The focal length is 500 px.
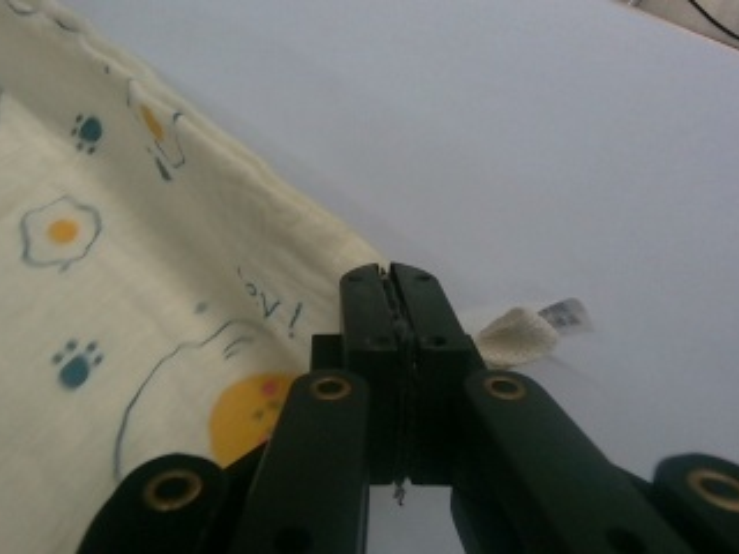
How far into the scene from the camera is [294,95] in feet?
0.724

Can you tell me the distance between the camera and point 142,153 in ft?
0.582

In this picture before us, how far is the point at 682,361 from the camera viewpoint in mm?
172

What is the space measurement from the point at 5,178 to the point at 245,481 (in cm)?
18.5

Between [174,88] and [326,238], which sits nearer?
[326,238]

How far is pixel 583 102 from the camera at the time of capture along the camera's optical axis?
0.759 feet

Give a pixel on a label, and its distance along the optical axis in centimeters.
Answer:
[566, 319], 17.6 centimeters

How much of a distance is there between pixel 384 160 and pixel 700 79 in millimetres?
162

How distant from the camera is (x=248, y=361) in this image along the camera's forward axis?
0.153 m

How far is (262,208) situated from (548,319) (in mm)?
103

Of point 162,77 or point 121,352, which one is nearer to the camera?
point 121,352

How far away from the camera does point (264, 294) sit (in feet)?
0.524

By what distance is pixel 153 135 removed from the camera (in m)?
0.173

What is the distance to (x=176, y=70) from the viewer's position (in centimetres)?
22.4

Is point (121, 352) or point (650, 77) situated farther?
point (650, 77)

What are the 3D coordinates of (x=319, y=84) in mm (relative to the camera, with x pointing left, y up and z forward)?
(23, 87, 226)

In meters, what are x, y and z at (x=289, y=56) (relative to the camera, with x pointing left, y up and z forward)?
(0.038, 0.104, 0.234)
